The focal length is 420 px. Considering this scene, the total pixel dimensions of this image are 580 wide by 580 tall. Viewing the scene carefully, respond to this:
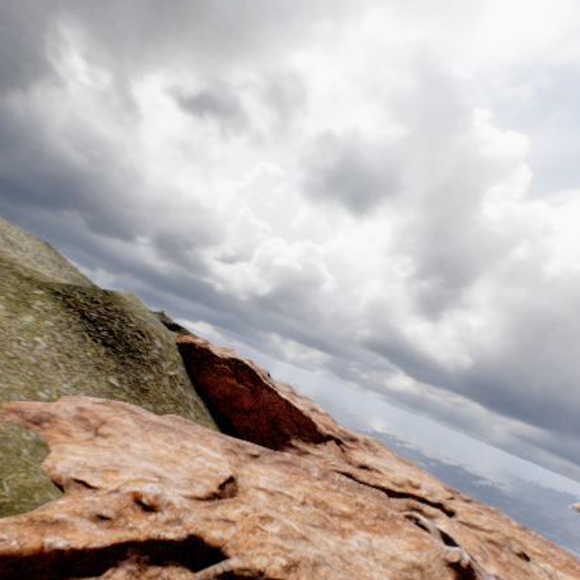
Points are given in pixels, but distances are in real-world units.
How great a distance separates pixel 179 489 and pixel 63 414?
10.0 m

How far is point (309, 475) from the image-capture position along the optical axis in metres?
38.9

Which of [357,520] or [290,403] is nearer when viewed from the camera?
[357,520]

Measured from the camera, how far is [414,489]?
53.7 meters

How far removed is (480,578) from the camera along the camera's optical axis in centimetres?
2952

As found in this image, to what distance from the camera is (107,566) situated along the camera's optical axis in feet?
54.7

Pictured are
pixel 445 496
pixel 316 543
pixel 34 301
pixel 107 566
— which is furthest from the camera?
pixel 445 496

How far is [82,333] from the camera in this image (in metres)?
43.0

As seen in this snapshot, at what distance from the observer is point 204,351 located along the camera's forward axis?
182 feet

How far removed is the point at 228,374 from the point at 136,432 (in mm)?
24600

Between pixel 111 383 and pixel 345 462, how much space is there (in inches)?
1373

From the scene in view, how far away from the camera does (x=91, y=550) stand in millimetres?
16792

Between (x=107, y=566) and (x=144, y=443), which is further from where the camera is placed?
(x=144, y=443)

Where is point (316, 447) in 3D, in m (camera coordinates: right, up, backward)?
(3.54, -22.23, -56.44)

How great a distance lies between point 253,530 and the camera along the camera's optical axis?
21.3 meters

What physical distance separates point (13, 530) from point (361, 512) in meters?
28.4

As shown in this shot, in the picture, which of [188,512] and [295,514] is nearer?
[188,512]

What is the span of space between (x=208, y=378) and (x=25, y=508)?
35.6m

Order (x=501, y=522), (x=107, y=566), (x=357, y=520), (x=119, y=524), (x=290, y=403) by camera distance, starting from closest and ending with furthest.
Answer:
(x=107, y=566) → (x=119, y=524) → (x=357, y=520) → (x=290, y=403) → (x=501, y=522)

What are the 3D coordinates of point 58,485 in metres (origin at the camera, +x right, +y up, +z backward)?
(-12.89, -10.97, -21.35)

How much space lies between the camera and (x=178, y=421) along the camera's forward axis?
124 ft

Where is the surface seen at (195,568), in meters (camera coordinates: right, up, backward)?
(-4.60, -13.61, -18.62)

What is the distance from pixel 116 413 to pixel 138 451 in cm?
547
